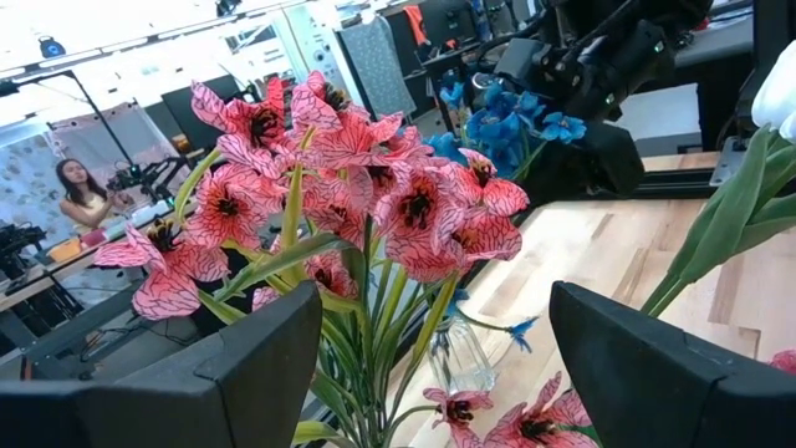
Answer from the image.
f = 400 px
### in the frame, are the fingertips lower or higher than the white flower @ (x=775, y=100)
lower

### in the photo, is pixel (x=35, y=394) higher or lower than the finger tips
lower

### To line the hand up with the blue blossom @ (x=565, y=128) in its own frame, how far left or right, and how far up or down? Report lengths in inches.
right by 4.2 and up by 0.9

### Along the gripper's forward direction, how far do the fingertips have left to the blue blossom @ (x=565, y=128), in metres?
0.200

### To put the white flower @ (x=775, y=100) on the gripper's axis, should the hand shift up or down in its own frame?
up

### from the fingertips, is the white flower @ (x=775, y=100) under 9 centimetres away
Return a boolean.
false

